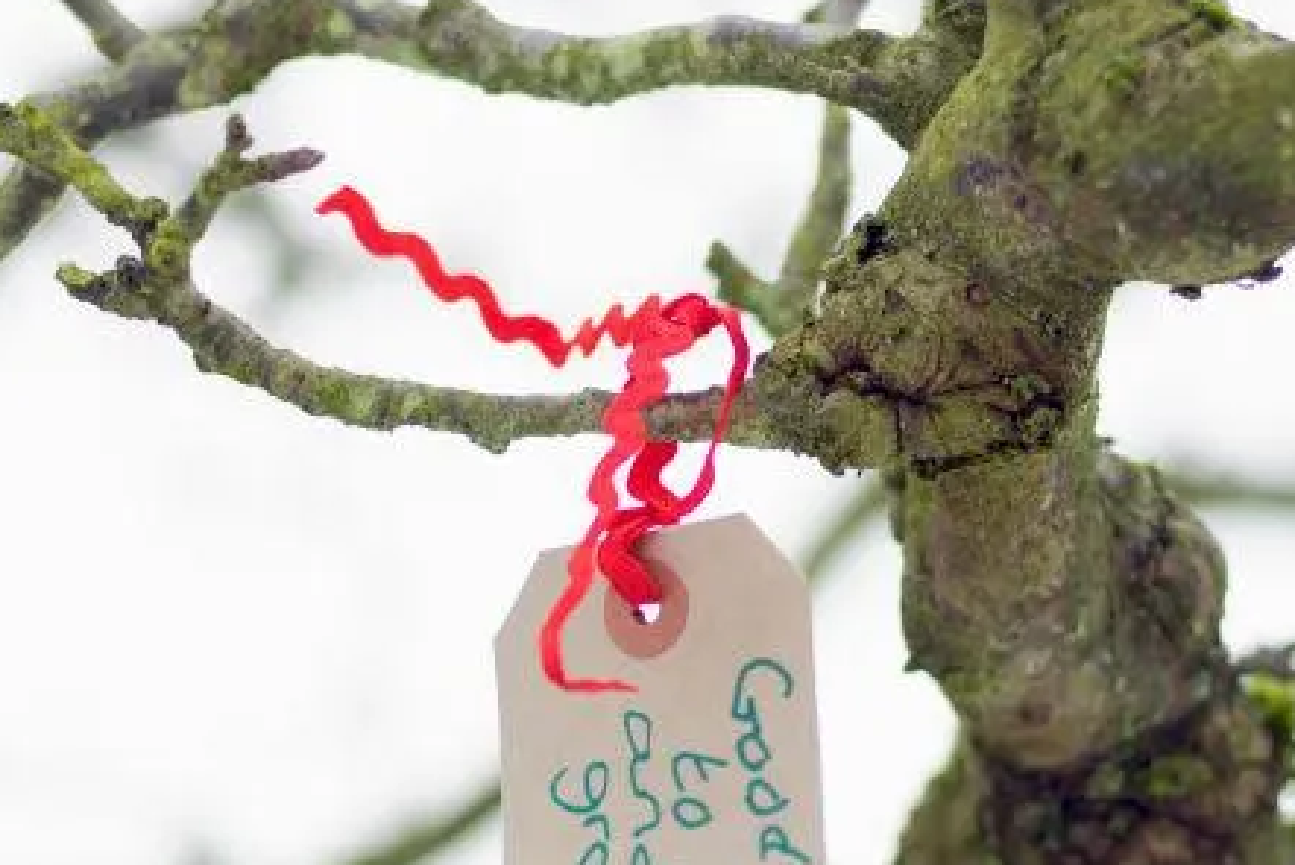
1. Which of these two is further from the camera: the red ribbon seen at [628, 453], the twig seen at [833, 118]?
The twig is the more distant one.
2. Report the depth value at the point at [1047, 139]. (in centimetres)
Estimated at 56.7 cm.
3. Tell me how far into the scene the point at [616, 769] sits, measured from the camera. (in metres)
The depth is 0.636 m.
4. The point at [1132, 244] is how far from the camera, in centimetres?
56.5 cm from the camera.
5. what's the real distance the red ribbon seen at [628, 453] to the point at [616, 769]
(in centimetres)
That's roughly 4.7 cm.
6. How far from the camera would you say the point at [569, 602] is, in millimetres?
627 mm or so.
